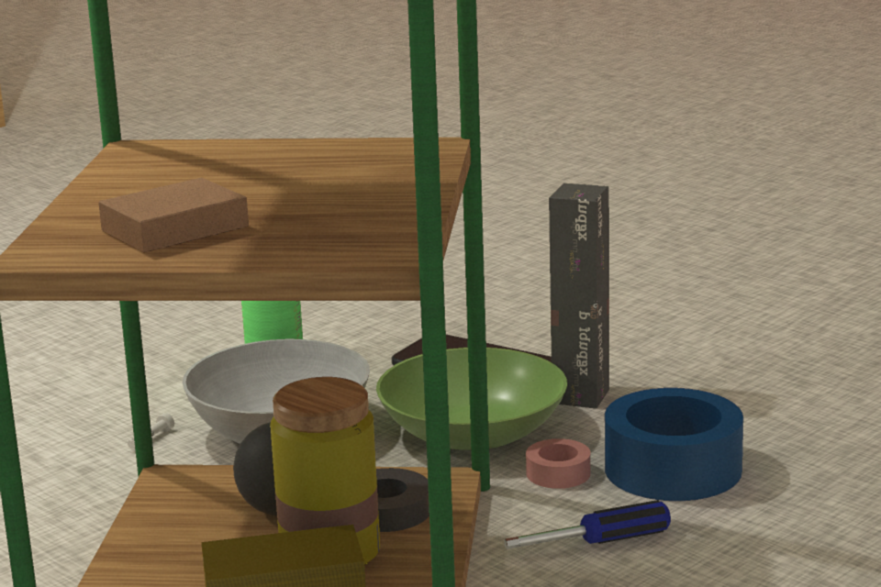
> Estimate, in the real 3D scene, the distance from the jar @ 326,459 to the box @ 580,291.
about 0.37 m
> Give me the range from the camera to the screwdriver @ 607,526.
about 1.31 m
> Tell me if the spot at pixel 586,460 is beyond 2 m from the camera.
no
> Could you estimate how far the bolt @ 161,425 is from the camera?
about 1.52 m
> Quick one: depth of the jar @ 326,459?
about 1.22 m
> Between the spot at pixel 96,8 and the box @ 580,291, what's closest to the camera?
the spot at pixel 96,8
